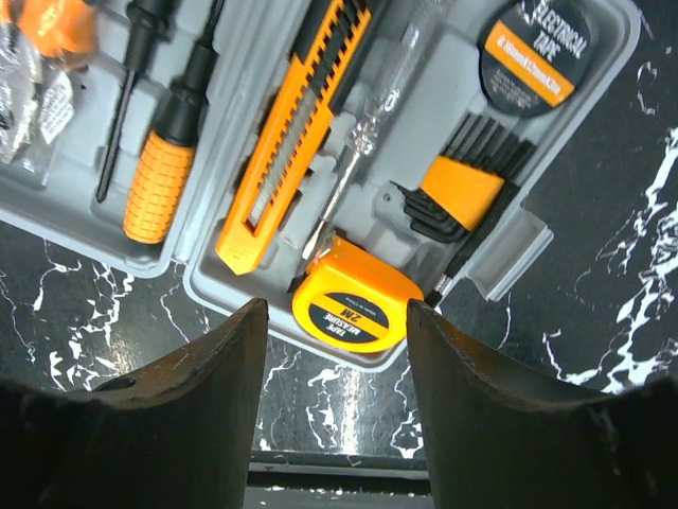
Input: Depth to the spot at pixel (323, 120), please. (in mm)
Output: About 169 millimetres.
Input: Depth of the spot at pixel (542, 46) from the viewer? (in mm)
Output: About 163 millimetres.
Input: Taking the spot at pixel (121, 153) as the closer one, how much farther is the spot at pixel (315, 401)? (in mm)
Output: About 97 millimetres.
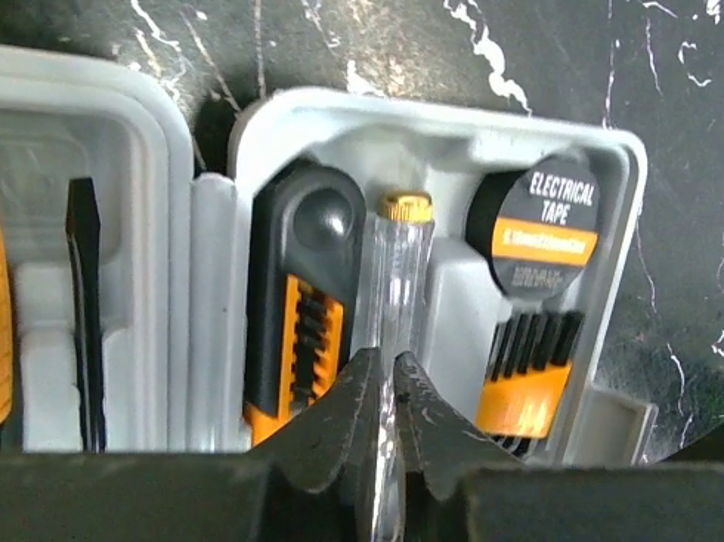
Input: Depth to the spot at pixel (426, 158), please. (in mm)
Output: About 146 millimetres.
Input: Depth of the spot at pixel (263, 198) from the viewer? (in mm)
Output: About 123 millimetres.
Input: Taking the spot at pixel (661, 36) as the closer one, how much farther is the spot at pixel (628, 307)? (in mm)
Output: About 40 millimetres.
